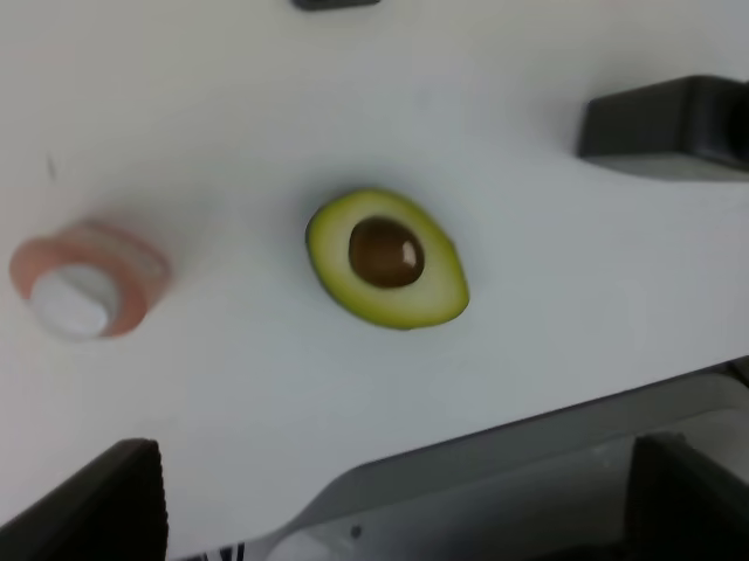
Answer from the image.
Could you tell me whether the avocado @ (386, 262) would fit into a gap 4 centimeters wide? No
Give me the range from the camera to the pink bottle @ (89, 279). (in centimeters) 28.8 centimeters
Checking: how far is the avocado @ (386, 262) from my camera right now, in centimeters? 32.4 centimeters
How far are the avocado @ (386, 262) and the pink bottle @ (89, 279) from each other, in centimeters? 12.5 centimeters
